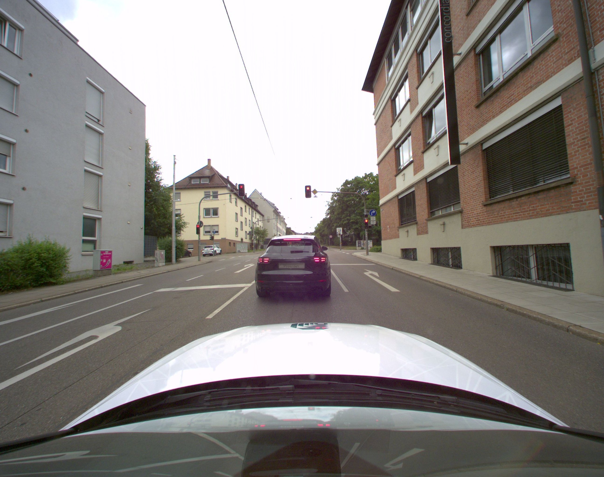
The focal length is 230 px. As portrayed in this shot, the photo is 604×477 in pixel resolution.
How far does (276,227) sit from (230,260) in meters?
56.2

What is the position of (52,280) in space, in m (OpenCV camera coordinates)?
(-10.10, 1.70, 8.99)

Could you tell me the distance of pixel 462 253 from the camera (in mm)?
9402

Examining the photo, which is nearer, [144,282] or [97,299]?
[97,299]

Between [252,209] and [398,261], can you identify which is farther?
[252,209]

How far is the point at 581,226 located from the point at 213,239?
105 ft

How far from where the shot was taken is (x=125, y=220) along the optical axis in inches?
637

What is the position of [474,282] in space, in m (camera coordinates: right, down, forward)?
(5.09, 1.37, 6.84)

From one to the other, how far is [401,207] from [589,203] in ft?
35.6

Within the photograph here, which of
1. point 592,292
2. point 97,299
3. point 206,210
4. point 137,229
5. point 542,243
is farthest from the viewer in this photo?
point 206,210

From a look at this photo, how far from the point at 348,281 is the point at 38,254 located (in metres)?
11.7

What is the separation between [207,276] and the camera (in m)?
10.6

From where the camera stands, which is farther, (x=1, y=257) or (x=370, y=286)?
(x=1, y=257)

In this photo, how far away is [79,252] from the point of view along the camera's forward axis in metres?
12.8

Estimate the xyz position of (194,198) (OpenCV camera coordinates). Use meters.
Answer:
(-18.80, -6.37, 37.97)

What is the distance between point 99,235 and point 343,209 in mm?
36371

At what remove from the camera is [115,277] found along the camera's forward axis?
1082 centimetres

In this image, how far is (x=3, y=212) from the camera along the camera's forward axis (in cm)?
981

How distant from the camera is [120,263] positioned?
15566 mm

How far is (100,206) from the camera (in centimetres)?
1436

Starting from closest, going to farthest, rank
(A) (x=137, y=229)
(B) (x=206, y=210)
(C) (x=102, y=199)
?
(C) (x=102, y=199), (A) (x=137, y=229), (B) (x=206, y=210)

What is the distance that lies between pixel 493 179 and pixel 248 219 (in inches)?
1887

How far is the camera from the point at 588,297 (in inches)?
194
